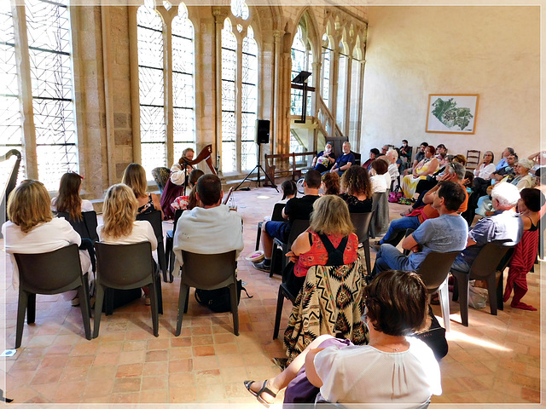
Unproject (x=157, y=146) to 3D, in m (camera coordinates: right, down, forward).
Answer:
(-2.47, -1.25, 8.56)

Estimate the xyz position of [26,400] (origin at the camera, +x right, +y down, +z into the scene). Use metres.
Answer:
(-1.44, 1.14, 2.33)

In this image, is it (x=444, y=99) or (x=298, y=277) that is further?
(x=444, y=99)

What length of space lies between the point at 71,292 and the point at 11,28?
4.75 metres

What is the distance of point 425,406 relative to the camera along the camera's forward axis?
56.8 inches

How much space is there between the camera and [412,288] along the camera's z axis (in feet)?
4.81

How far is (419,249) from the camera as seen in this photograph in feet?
10.5

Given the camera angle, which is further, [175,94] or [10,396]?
[175,94]

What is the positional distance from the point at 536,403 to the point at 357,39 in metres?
13.7

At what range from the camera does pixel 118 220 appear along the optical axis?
2928 millimetres

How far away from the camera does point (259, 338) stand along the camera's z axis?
3105mm

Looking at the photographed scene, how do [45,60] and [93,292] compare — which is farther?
[45,60]

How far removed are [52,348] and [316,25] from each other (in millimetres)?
11631

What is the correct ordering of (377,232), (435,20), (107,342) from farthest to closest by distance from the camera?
(435,20) > (377,232) > (107,342)

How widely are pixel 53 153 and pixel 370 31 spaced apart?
38.4 feet

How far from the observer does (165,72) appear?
329 inches

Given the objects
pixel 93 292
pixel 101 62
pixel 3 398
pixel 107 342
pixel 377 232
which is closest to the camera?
pixel 3 398

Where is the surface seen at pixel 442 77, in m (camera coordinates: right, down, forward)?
(5.47, -4.09, 12.93)

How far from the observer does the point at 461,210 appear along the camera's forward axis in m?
3.67

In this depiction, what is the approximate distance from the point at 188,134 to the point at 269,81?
9.91 feet

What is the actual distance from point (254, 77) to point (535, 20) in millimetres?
8069

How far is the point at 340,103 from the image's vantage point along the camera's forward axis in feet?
47.5

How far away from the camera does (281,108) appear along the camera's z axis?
36.9 feet
